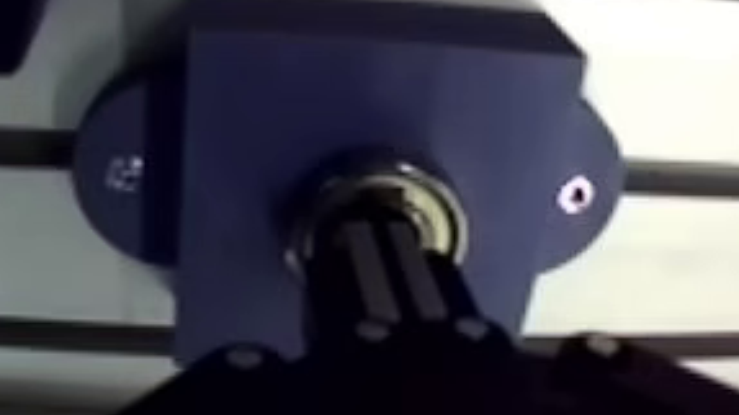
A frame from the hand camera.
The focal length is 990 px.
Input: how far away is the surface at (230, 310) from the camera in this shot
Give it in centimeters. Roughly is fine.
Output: 20
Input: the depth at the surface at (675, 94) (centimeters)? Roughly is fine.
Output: 22
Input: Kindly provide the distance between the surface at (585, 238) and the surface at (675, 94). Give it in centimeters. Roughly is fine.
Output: 4
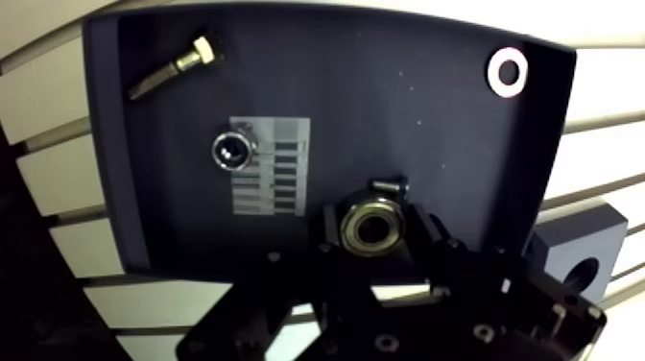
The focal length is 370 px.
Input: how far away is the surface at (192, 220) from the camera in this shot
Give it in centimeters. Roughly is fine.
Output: 18
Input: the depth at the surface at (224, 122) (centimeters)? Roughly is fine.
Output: 16
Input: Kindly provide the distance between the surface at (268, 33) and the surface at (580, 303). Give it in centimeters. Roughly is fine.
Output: 16
